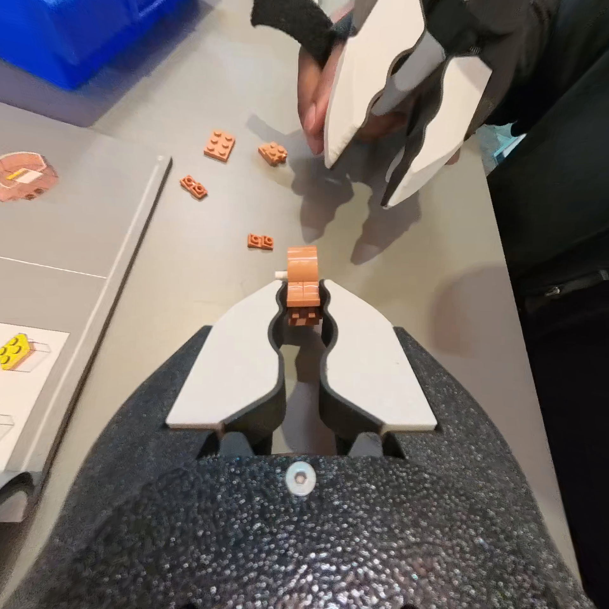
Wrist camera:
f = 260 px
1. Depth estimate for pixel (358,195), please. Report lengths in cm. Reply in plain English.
The distance from the camera to pixel (358,195) is 21.6 centimeters.
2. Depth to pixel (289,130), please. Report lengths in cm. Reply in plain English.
Pixel (289,130) is at a depth of 21.7 centimeters.
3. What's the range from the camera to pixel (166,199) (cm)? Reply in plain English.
The camera is separated from pixel (166,199) by 16.3 centimeters.
